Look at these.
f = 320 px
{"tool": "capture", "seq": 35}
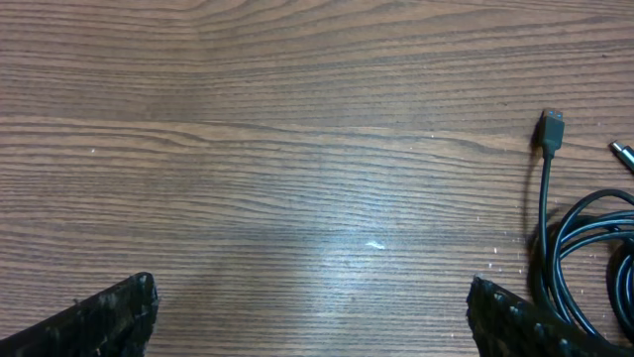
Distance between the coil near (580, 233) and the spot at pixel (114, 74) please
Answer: 13.2 in
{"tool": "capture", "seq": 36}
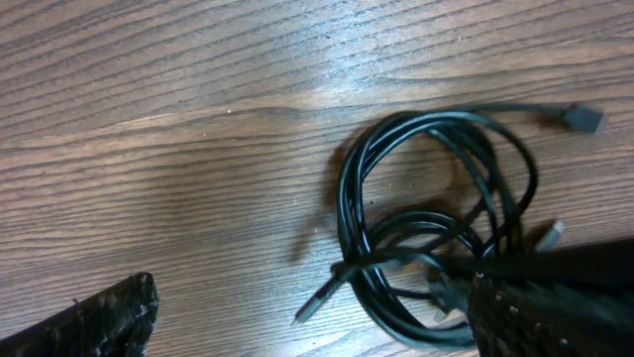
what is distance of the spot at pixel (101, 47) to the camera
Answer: 6.6 in
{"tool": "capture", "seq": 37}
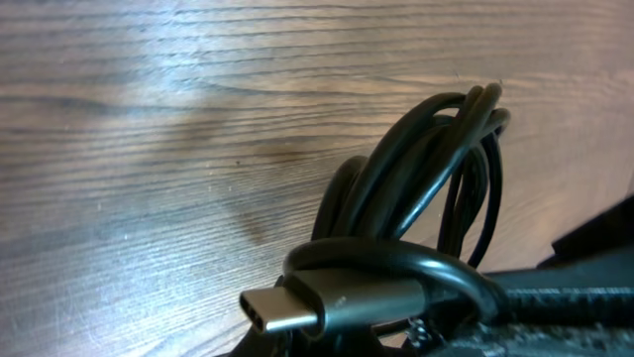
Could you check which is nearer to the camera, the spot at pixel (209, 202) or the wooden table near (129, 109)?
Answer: the wooden table near (129, 109)
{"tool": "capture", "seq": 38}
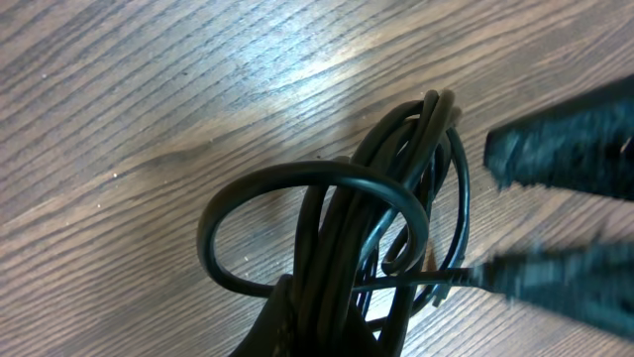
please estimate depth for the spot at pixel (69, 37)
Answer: 6.4 in
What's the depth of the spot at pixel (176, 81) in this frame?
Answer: 6.9 in
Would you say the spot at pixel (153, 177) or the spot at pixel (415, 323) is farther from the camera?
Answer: the spot at pixel (415, 323)
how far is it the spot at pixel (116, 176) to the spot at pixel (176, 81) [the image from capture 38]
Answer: 2.5 in
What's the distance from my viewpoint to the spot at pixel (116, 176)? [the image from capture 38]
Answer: 7.0 in
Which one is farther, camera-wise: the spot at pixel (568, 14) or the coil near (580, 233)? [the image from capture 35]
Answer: the spot at pixel (568, 14)
